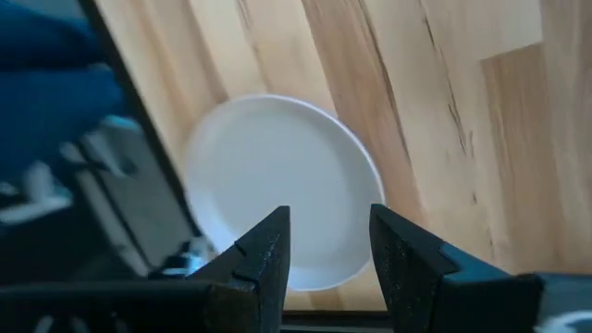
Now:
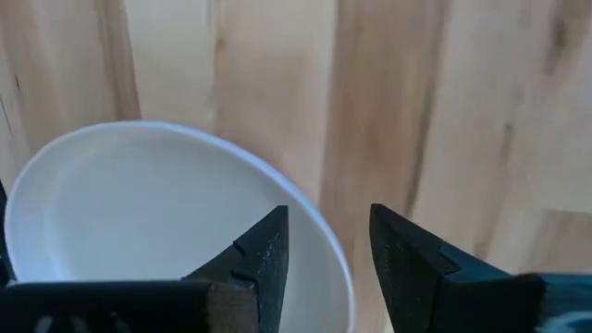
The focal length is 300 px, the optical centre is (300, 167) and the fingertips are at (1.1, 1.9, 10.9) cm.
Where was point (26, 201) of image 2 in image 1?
[198, 171]
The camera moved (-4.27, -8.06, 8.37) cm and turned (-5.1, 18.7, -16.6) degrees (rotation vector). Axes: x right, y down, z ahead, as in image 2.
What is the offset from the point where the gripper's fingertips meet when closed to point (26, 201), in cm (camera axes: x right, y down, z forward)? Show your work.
Same point in image 1: (198, 171)
Lens distortion: small
With the camera's turn undone = (198, 171) rotated by (5.1, -18.7, 16.6) degrees = (78, 91)
Shift in y = 91 − 201 = -110 px
Pixels from centre = 91 − 167 = -76 px
Depth = (focal length × move down − pixels from centre × move ahead) / shift = (300 × (-8.06) − (-76) × 8.37) / (-110) = (-2418 − (-636.12)) / (-110) = -1781.88 / (-110) = 16.2 cm
Right of the camera ≈ -15.0 cm
Down from the camera ≈ 1.8 cm
Offset = (right, down, depth) − fingertips = (-15.0, 1.8, 16.2) − (1.1, 1.9, 10.9) = (-16.1, -0.1, 5.3) cm
If I closed now, would that point be between the fingertips? no
